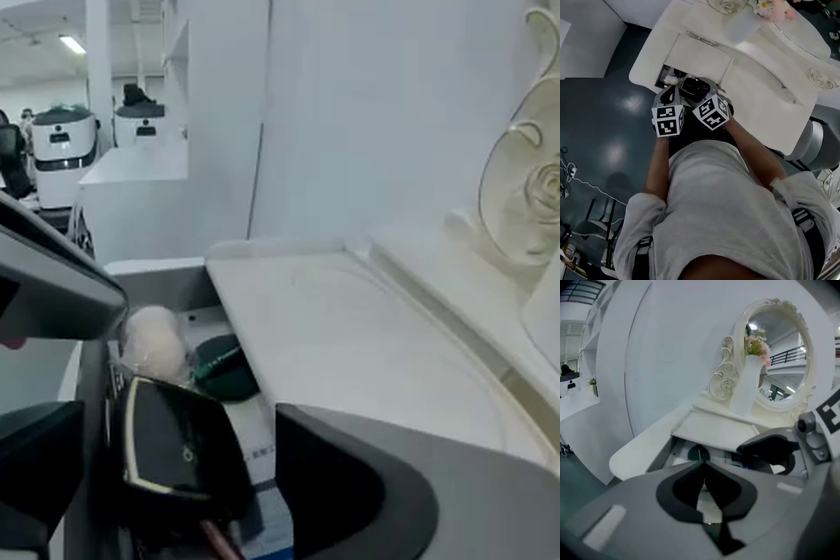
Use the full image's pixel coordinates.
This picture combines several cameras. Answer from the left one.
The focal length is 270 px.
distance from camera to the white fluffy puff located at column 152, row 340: 0.160 metres.
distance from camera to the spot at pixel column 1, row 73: 1.515 metres.
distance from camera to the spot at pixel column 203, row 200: 0.790 metres.
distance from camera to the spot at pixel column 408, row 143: 0.397 metres.
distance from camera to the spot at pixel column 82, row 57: 1.998 metres.
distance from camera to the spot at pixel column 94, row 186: 0.610 metres.
